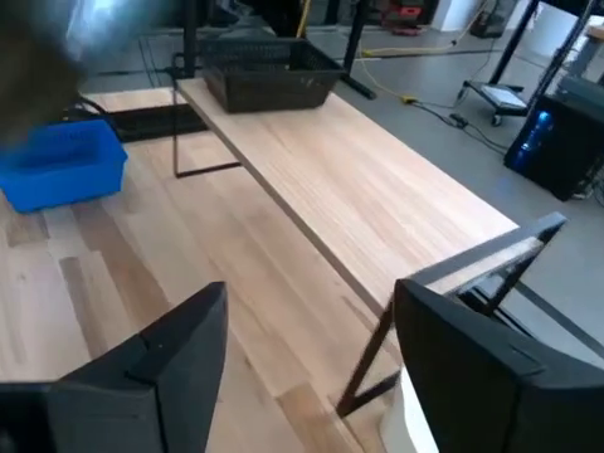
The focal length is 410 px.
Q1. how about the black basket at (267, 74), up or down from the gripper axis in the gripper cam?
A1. Up.

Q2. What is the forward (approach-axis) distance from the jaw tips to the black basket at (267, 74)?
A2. 38.6 cm.

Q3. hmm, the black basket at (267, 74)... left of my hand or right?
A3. Left.

